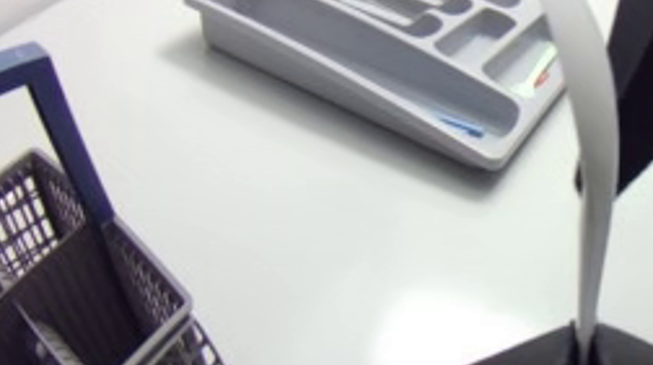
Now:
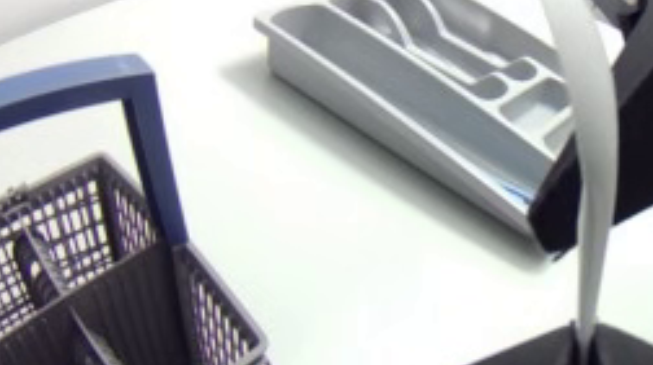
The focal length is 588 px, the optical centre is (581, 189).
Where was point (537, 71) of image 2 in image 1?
[473, 3]
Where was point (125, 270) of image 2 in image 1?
[60, 255]
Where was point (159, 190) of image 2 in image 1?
[76, 168]
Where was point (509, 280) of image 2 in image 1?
[460, 215]
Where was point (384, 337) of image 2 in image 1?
[335, 288]
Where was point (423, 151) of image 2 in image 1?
[360, 97]
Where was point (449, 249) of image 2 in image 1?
[395, 191]
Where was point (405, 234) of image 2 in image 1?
[350, 182]
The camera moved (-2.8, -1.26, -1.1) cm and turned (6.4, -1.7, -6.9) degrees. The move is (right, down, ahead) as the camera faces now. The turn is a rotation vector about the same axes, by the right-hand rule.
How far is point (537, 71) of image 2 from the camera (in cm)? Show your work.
Match in image 1: (473, 3)
Lens distortion: too large to triangulate
Depth ≈ 62.5 cm
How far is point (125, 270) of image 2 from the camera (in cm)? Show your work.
Match in image 1: (60, 255)
Lens distortion: too large to triangulate
Depth ≈ 19.2 cm
